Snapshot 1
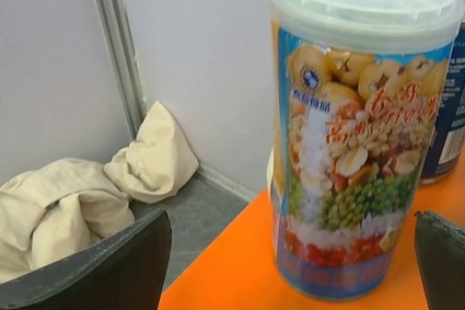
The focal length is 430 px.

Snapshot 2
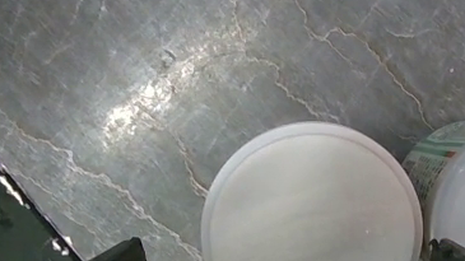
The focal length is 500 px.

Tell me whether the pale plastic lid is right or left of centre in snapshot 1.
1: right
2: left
1
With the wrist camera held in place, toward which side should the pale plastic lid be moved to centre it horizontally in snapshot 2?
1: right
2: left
2
